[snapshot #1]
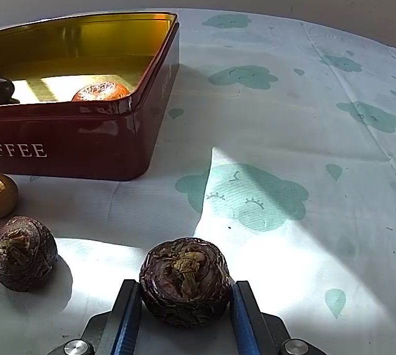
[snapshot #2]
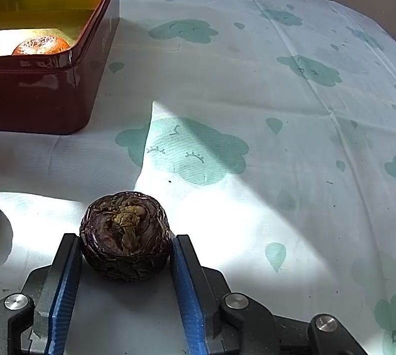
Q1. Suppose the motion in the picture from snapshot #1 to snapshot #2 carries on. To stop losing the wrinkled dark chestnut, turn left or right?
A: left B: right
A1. A

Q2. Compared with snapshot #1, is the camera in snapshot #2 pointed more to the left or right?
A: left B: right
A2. B

